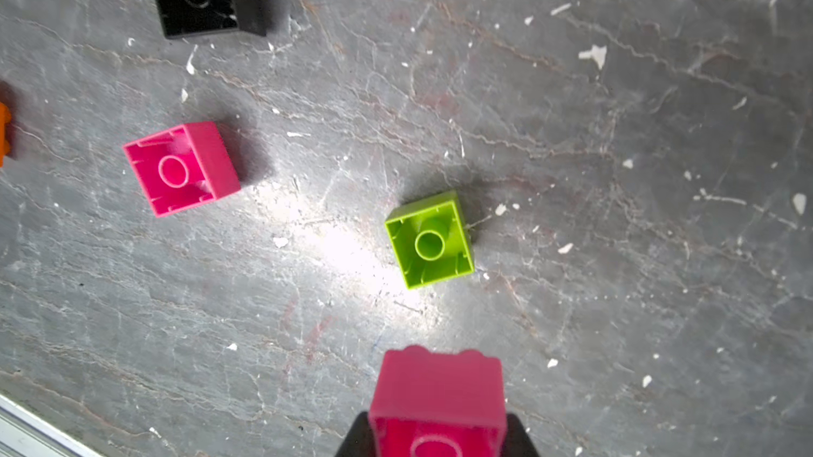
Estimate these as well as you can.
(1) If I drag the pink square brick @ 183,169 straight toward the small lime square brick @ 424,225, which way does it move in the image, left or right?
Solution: right
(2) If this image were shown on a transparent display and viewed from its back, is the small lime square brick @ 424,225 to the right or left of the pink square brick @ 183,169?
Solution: left
